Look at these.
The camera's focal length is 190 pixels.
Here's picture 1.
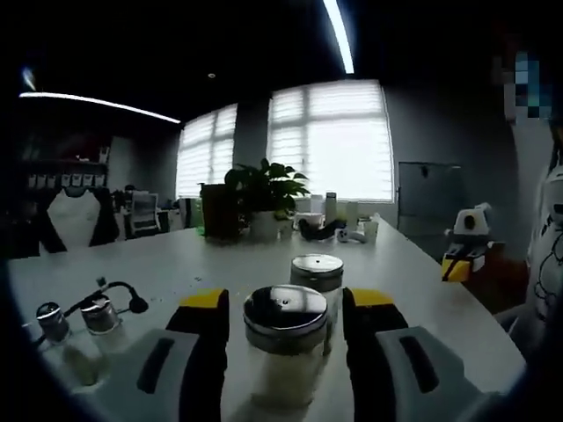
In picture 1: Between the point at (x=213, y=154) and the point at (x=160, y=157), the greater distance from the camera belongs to the point at (x=160, y=157).
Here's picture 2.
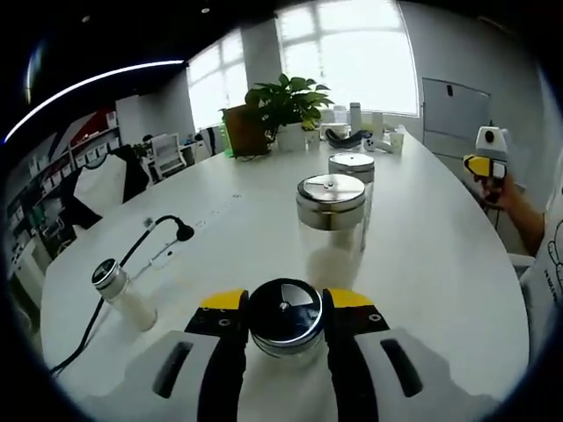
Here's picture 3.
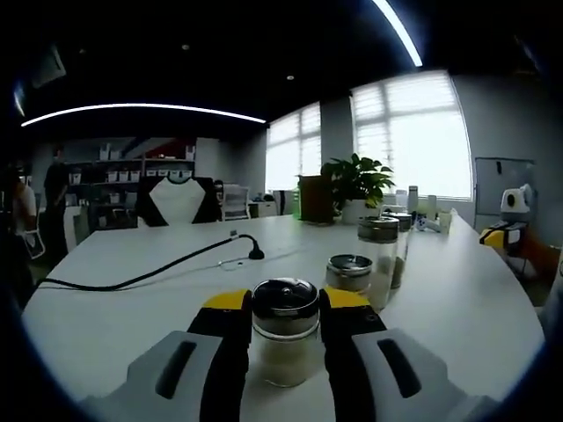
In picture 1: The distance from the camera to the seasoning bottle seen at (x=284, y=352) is 0.08 m.
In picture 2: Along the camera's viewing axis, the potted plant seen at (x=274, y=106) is 0.72 m out.
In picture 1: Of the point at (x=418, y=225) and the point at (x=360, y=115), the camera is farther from the point at (x=360, y=115).
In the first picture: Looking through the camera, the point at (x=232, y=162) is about 2.93 m away.
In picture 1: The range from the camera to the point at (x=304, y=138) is 2.47 m.
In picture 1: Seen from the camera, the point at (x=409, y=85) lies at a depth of 1.75 m.
